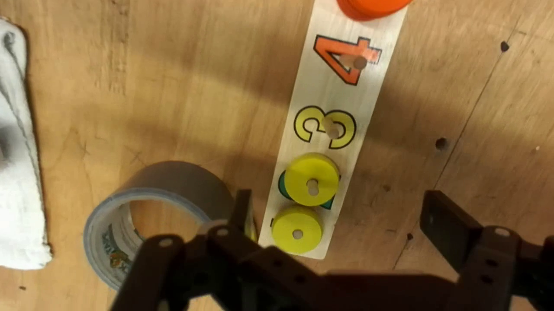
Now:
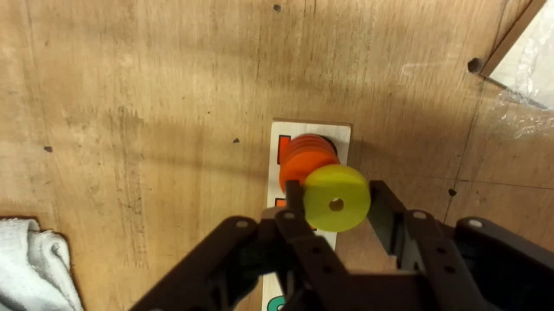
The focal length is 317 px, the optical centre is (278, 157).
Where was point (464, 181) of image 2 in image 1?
[522, 34]
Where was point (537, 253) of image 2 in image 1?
on the gripper
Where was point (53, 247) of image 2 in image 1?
[7, 38]
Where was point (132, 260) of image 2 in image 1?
[106, 81]
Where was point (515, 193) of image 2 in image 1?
out of view
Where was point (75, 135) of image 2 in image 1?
out of view
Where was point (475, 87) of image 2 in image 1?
out of view
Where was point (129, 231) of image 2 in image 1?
[108, 38]
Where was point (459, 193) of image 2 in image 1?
[512, 50]
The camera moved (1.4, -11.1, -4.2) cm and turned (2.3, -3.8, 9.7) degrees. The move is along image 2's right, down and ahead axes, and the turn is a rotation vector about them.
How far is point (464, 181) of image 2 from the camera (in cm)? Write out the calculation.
Same point in image 1: (522, 34)
Lens distortion: small
With the camera's turn undone = (522, 34) rotated by (-2.3, 3.8, -9.7) degrees = (528, 0)
Parallax in y = 0 - 181 = -181 px
Pixels from centre = 0 - 157 = -157 px
Depth = (focal length × move down - pixels from centre × move ahead) / parallax = (317 × (-11.1) - (-157) × (-4.2)) / (-181) = (-3518.7 - 659.4) / (-181) = -4178.1 / (-181) = 23.1 cm
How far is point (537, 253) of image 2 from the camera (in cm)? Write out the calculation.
Same point in image 1: it moves with the camera, so can't triangulate
Depth ≈ 10.3 cm
